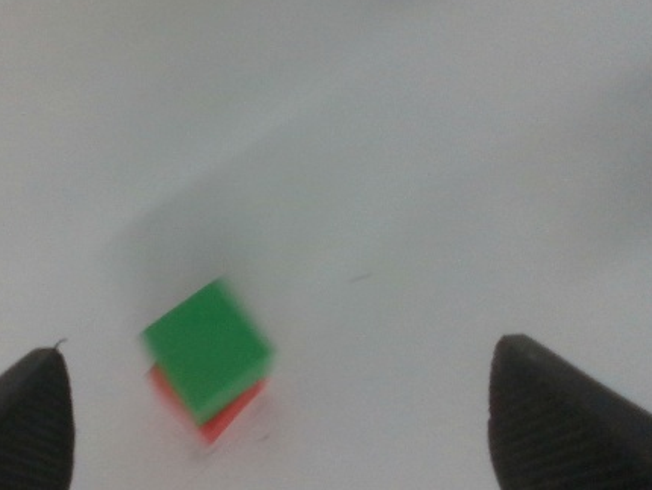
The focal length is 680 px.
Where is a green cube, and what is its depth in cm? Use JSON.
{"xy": [208, 346], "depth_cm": 36.0}
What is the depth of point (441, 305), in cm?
47.4
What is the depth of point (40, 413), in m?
0.103
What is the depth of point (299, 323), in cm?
46.7
